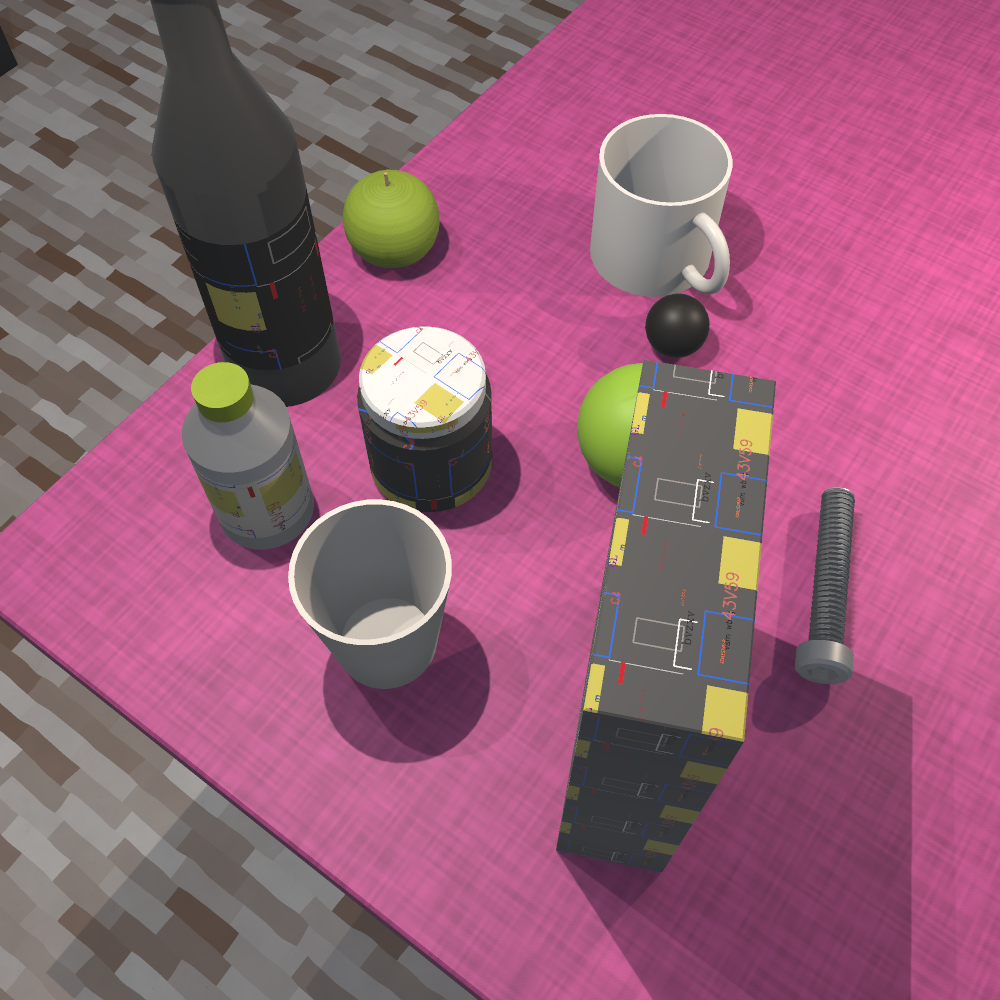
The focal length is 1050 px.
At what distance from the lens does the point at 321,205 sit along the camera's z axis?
1.891 meters

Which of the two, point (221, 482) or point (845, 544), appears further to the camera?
point (845, 544)

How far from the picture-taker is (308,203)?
23.62 inches

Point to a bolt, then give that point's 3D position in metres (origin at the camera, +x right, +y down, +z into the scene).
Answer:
[830,594], at (0.190, 0.054, 0.605)

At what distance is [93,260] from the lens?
1.824 m

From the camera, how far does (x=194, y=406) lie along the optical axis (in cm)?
57.7

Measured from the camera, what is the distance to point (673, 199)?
2.556 ft

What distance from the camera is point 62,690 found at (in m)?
1.422

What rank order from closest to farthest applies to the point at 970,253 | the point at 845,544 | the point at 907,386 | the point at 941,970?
1. the point at 941,970
2. the point at 845,544
3. the point at 907,386
4. the point at 970,253

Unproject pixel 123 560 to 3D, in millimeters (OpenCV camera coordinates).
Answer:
(-230, 37, 643)

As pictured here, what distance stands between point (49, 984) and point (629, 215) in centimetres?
111.4

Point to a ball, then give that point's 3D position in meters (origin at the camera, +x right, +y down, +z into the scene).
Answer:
(677,325), at (0.116, -0.114, 0.689)

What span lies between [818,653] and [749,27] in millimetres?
592

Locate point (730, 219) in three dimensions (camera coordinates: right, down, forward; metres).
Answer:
(0.173, -0.210, 0.790)

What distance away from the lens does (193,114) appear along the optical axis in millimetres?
519

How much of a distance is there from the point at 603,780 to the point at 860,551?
0.289m

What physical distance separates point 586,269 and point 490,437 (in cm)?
19.3

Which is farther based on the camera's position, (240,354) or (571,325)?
(571,325)

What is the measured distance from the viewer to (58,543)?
2.129 feet
